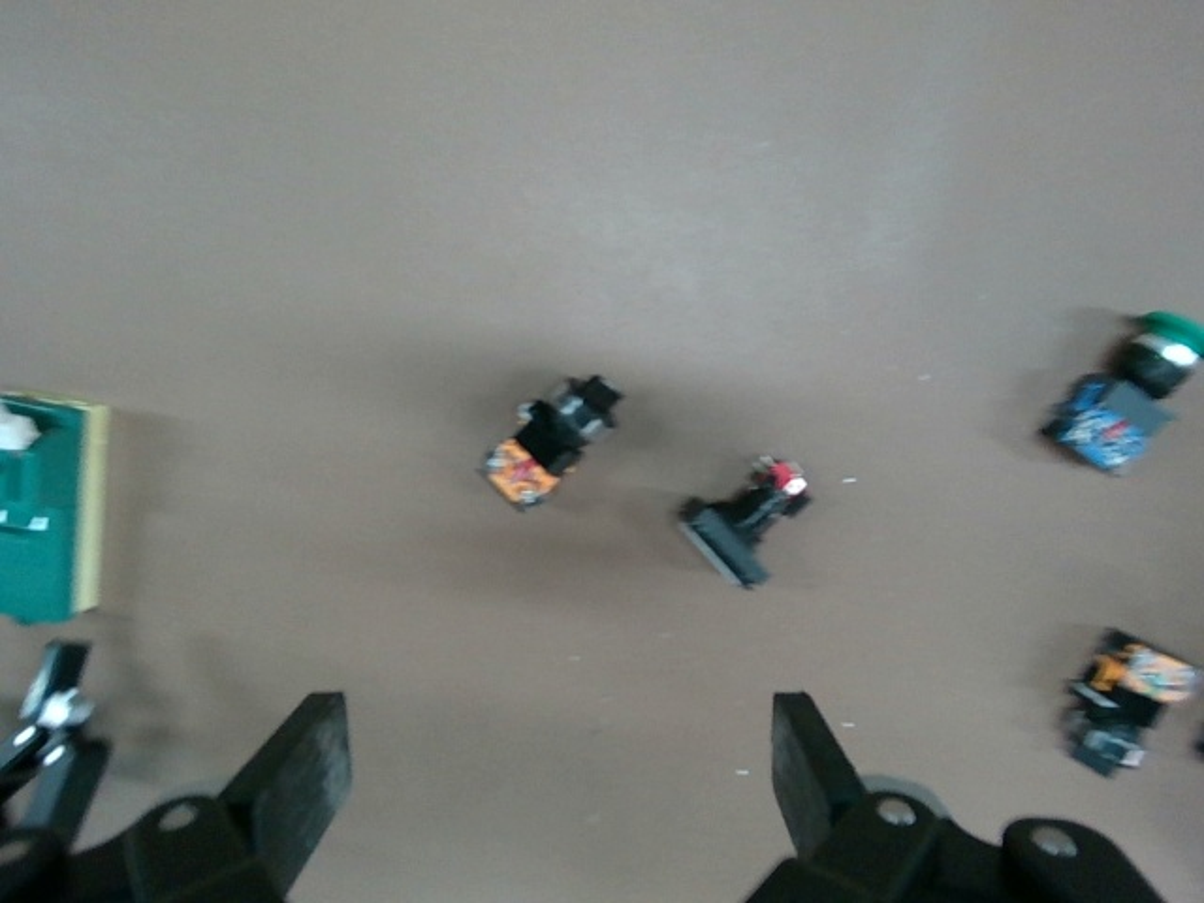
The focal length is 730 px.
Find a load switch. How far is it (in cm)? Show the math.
Location: (47, 508)
Edge pixels: (55, 399), (55, 621)
Span in pixels = 621 - 399 = 222 px
True span ≈ 12.1 cm
Depth = focal length · true span / span in pixels = 730 · 12.1 / 222 = 39.8 cm
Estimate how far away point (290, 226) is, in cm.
37.7
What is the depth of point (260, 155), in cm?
37.0
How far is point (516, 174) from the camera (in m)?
0.368
